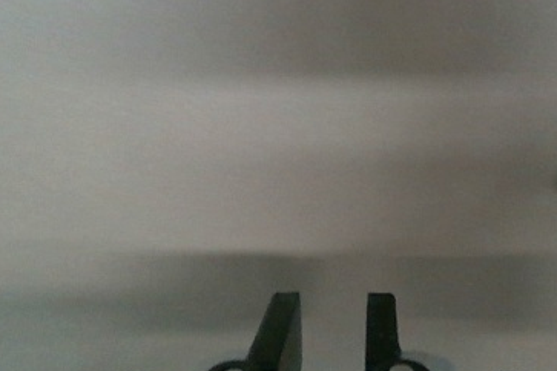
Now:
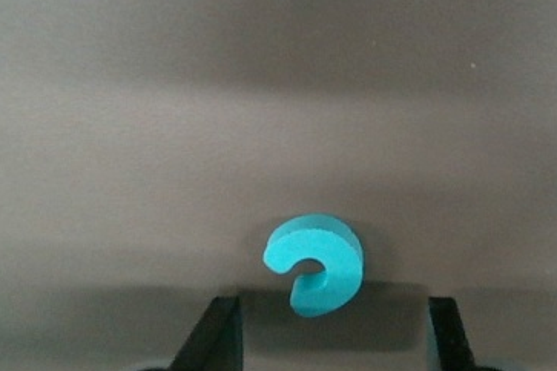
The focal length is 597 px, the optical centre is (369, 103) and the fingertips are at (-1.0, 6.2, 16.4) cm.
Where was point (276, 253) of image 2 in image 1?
out of view
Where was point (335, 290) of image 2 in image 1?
out of view
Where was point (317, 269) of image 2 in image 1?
out of view
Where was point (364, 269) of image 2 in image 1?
out of view
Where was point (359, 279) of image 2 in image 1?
out of view
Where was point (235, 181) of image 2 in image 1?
[550, 125]
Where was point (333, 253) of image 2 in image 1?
out of view
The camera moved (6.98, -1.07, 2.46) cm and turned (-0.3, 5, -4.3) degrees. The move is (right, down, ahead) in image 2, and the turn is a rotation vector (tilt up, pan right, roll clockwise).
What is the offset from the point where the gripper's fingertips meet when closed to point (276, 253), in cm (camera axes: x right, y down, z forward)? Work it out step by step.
In image 1: out of view, so can't triangulate
Depth ≈ 14.5 cm
Right of the camera = (x - centre x) · depth / focal length = (276 - 369) · 14.5 / 597 = -2.3 cm
Down from the camera = (y - centre y) · depth / focal length = (253 - 103) · 14.5 / 597 = 3.6 cm
Offset = (right, down, depth) - fingertips = (-2.3, 3.6, 14.5) - (-1.0, 6.2, 16.4) = (-1.3, -2.6, -1.9) cm
Between the fingers? no
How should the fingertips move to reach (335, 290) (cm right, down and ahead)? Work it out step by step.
In image 1: out of view, so can't triangulate
Depth ≈ 14.8 cm
Right of the camera = (x - centre x) · depth / focal length = (335 - 369) · 14.8 / 597 = -0.8 cm
Down from the camera = (y - centre y) · depth / focal length = (290 - 103) · 14.8 / 597 = 4.6 cm
Offset = (right, down, depth) - fingertips = (-0.8, 4.6, 14.8) - (-1.0, 6.2, 16.4) = (0.2, -1.6, -1.6) cm
Between the fingers? maybe
